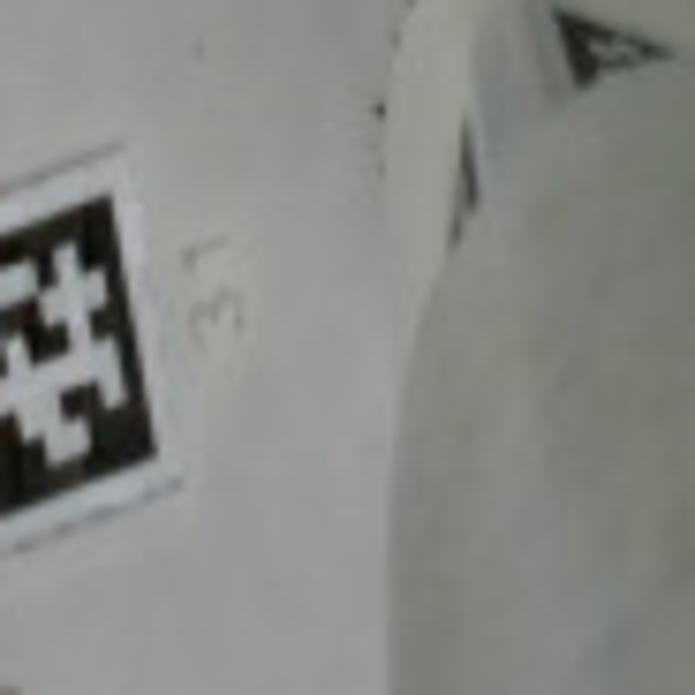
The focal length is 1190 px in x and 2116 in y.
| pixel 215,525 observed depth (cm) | 15.0 |
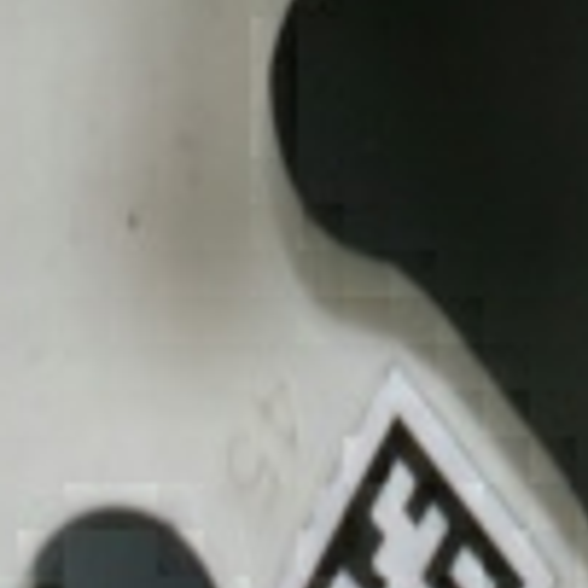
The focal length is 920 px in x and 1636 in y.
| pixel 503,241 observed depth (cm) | 13.7 |
